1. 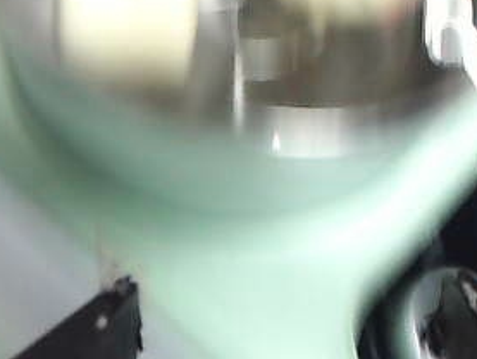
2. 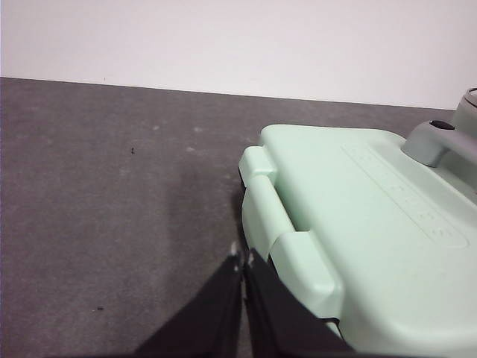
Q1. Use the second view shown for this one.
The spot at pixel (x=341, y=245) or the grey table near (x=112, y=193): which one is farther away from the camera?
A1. The grey table near (x=112, y=193)

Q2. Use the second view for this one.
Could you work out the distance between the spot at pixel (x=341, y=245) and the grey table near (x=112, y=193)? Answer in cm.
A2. 25.0 cm

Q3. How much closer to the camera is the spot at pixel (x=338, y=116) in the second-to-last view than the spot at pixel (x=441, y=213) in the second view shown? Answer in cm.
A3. 6.8 cm

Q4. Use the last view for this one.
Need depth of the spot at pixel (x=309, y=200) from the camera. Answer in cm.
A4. 23.8 cm

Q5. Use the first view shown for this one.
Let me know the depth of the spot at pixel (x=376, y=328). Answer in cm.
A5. 23.9 cm

